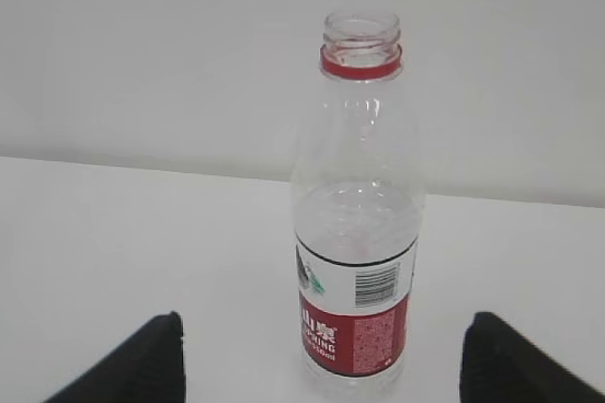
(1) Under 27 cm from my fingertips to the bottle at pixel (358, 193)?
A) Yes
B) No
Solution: A
